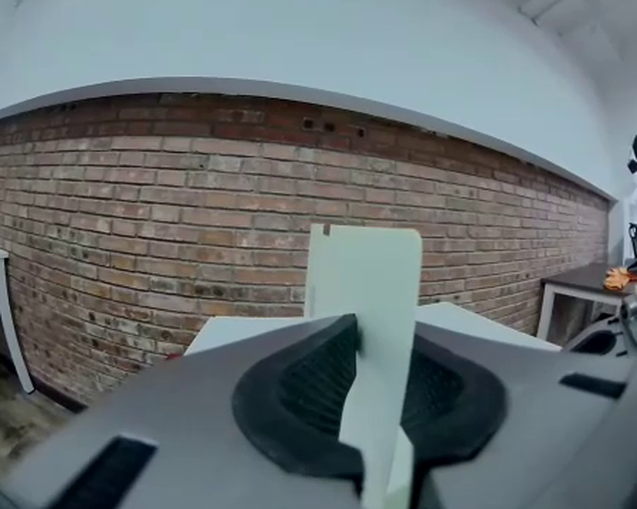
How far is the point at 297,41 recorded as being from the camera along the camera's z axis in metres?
0.500

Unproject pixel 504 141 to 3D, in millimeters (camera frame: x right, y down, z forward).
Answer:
(808, -476, 634)

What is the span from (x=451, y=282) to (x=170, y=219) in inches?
43.35

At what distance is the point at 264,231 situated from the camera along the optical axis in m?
0.713

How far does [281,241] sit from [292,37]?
693 millimetres

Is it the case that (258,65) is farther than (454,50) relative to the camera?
No

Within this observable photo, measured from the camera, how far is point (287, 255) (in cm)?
73.2

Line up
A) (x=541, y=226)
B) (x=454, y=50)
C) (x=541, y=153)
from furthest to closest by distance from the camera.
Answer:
(x=541, y=226) > (x=541, y=153) > (x=454, y=50)

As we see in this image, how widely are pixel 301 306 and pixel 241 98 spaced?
30.11 inches

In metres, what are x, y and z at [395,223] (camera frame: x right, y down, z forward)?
(0.283, -0.112, 0.758)

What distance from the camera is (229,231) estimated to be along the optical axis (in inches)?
27.63

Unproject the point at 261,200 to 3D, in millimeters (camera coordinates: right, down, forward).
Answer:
(-191, -173, 699)

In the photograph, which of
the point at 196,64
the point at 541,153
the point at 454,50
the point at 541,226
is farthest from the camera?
the point at 541,226

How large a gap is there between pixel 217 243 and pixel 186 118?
0.457 meters

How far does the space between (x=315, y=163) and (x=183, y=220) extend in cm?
48.5

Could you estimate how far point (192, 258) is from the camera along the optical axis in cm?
70.0

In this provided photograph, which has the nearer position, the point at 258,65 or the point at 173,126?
the point at 258,65

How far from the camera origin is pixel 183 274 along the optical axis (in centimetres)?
70.3

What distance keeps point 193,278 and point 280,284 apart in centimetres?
29.2

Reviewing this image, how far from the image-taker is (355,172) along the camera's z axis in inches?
28.23

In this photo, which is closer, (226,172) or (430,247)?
(226,172)

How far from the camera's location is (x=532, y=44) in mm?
577

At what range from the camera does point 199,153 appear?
0.656 meters
